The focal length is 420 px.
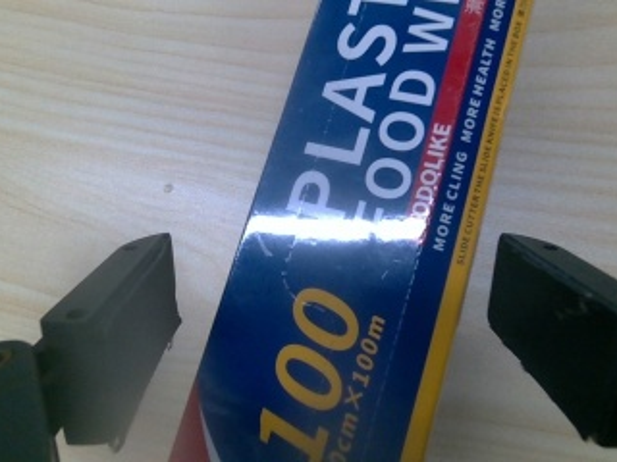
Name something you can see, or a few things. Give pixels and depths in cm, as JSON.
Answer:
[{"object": "long blue-and-yellow cardboard food-wrap box", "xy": [369, 222], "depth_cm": 9.0}]

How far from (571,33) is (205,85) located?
13.3 cm

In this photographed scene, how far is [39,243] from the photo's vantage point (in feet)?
0.51

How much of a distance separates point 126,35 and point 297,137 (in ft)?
0.38

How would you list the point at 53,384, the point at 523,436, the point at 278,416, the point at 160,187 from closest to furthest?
the point at 53,384, the point at 278,416, the point at 523,436, the point at 160,187

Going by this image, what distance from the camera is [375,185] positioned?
9.1cm

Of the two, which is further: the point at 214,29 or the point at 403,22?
the point at 214,29

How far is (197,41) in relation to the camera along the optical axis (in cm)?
16.3

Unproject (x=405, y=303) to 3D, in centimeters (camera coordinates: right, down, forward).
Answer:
(2.0, 1.5, 8.7)

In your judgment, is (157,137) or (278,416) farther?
(157,137)

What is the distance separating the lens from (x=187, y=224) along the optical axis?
0.498ft

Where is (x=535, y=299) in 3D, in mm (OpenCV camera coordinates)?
(45, 14, 85)

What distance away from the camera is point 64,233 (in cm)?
15.6

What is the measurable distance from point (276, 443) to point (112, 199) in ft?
0.37

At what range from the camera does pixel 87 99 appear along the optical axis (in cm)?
16.4

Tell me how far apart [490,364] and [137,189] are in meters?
0.14

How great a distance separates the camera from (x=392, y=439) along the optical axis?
83mm

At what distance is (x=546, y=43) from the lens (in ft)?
0.49
